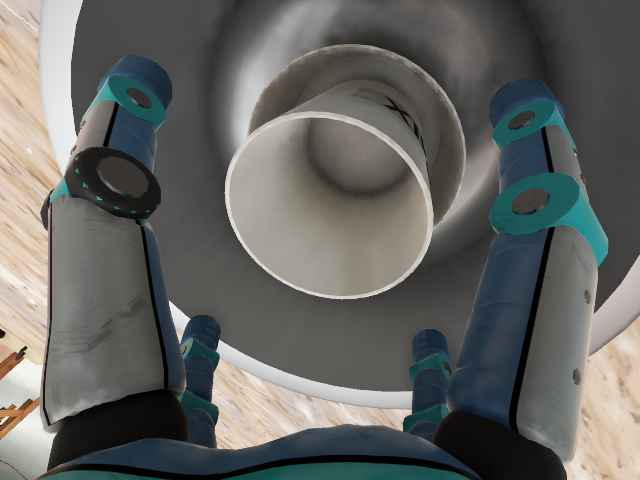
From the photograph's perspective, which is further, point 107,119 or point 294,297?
point 294,297

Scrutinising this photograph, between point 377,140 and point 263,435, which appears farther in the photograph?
point 263,435

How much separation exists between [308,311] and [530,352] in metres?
0.20

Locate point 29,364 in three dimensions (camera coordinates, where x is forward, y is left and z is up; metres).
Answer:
(3.086, 2.664, -1.142)

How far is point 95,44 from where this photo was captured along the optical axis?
5.02 inches

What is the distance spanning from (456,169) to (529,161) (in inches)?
4.54

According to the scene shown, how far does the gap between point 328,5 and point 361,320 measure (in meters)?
0.19

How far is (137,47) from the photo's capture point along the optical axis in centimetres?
14.7

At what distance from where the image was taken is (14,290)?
48.6 centimetres

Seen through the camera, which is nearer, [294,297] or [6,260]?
[294,297]

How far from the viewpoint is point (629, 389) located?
0.29 metres

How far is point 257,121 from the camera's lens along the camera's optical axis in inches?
7.41

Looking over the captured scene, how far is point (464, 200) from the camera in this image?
23.1cm

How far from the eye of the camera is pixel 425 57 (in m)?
0.19

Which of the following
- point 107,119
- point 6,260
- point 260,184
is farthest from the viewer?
point 6,260

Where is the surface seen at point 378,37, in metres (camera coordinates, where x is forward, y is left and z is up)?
(0.191, -0.033, 0.115)

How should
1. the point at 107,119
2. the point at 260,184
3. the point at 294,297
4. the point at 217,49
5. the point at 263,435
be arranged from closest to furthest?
1. the point at 107,119
2. the point at 260,184
3. the point at 217,49
4. the point at 294,297
5. the point at 263,435

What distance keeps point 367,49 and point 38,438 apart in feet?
21.44

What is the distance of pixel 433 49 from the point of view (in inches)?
7.36

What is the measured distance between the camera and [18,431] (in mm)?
4685

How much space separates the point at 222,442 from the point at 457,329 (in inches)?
22.63

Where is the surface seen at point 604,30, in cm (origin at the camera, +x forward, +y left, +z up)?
(10.0, -8.4, 6.2)

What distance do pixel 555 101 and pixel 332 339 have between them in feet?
0.59
